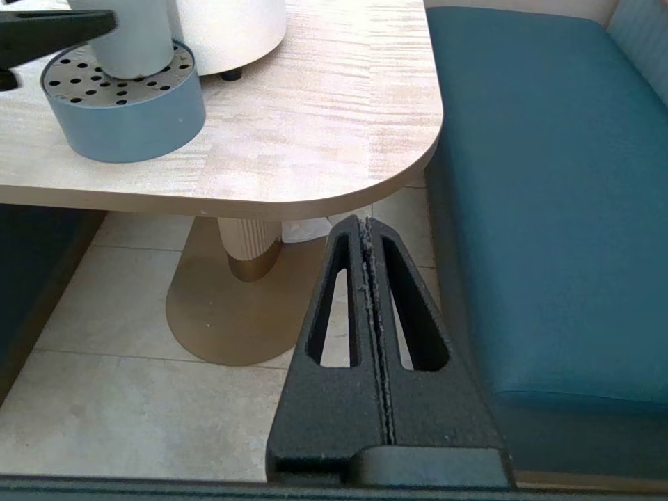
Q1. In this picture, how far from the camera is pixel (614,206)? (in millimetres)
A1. Roughly 800 millimetres from the viewpoint.

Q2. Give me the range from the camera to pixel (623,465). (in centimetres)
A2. The depth is 75.4 centimetres.

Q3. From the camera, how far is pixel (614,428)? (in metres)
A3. The camera is 0.647 metres from pixel (614,428).

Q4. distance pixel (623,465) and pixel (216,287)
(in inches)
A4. I get 36.8 inches.

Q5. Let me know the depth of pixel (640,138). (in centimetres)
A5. Estimated at 93.4 centimetres.

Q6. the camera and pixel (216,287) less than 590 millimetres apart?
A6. no

